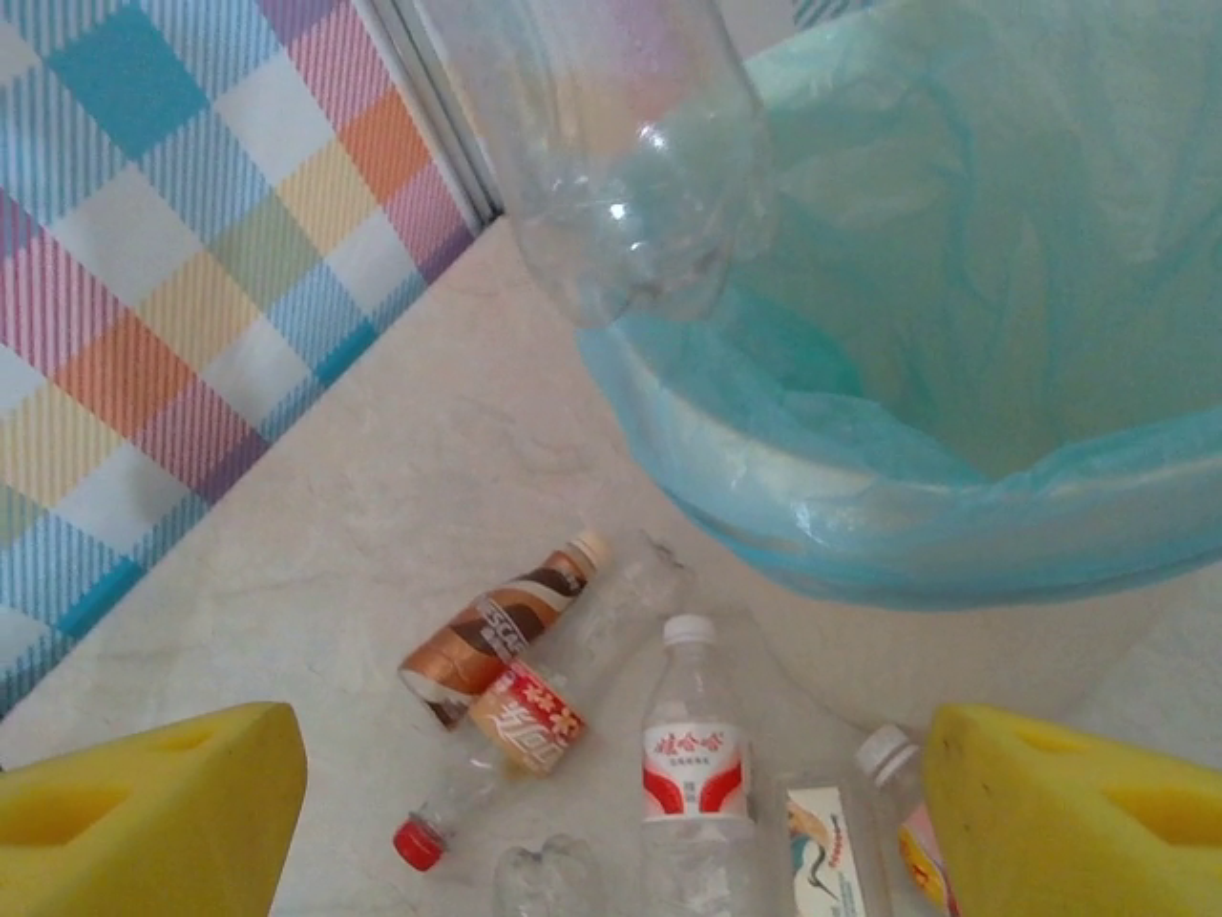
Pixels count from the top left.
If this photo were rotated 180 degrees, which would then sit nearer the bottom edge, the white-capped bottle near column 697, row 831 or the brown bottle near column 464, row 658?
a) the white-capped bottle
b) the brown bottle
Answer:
b) the brown bottle
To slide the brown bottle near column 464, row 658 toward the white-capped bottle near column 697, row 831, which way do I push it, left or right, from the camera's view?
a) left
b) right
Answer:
b) right
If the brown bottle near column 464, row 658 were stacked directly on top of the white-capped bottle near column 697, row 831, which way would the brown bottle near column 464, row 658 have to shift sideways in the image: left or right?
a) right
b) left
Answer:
a) right
